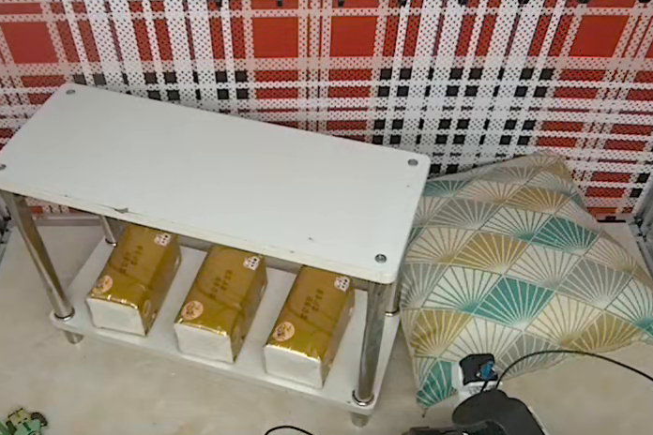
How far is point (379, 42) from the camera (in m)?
1.026
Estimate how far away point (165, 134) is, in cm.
86.4
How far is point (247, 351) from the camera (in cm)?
97.7
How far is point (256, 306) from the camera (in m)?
1.023
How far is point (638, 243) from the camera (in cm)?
121.7
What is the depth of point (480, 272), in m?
0.940
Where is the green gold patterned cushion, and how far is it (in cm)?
(509, 261), 95.3 cm
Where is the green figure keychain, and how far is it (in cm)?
(22, 432), 95.4 cm
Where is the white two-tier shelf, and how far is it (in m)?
(268, 255), 0.739 m
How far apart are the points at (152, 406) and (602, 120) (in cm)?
85.8
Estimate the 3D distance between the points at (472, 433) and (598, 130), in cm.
75.1
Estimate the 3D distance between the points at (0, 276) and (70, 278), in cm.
17.6
